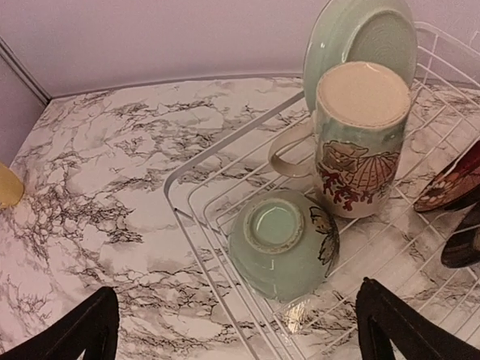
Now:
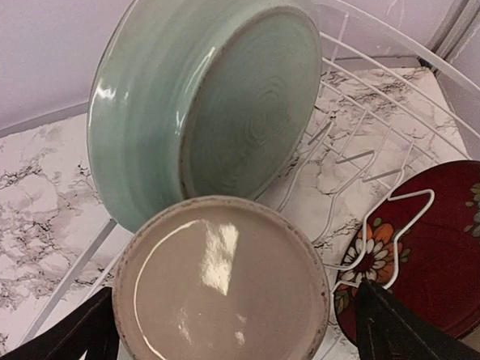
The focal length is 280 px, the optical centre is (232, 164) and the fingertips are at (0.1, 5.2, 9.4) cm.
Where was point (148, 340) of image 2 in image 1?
[332, 99]
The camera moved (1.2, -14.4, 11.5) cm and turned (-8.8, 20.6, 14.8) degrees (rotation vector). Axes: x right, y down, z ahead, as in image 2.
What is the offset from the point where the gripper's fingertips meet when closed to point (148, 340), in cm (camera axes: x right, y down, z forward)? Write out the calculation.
In image 1: (332, 99)
Lens distortion: too large to triangulate
Depth: about 7.8 cm
Right of the camera: about -2.8 cm
Down from the camera: about 5.9 cm
From the fingertips = (right, down, depth) - fingertips = (-2.8, 5.9, 7.8) - (0.1, 5.2, 9.4) = (-2.9, 0.7, -1.6) cm
Between the fingers? maybe
